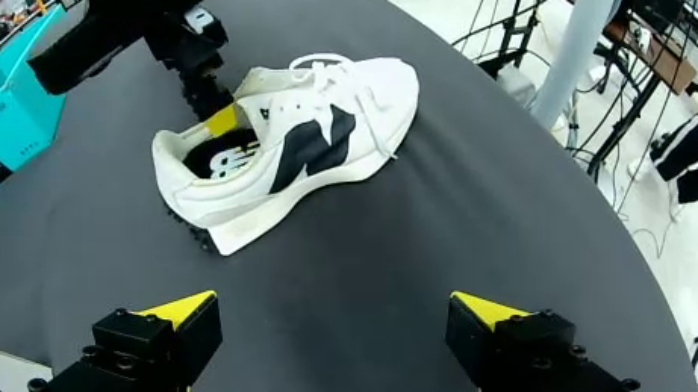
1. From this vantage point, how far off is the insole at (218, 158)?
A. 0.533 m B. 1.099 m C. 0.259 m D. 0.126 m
C. 0.259 m
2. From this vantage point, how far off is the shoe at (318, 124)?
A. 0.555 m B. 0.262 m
B. 0.262 m
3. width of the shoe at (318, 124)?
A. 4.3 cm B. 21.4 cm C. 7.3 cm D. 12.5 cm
D. 12.5 cm
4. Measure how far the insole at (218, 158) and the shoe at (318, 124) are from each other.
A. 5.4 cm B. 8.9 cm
B. 8.9 cm
